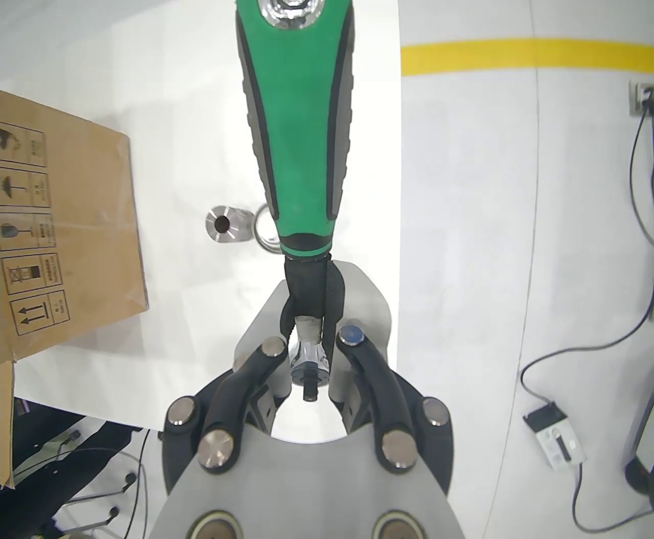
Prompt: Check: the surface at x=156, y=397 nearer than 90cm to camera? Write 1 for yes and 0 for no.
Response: 1

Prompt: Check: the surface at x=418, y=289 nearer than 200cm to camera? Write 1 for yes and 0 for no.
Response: 1

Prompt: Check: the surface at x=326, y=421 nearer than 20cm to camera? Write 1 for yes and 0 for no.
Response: 0

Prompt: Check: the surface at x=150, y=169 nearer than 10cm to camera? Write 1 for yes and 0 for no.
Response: 0

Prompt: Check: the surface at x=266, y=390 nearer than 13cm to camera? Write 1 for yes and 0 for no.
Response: 1

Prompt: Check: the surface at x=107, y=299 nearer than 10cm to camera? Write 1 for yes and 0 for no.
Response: 0

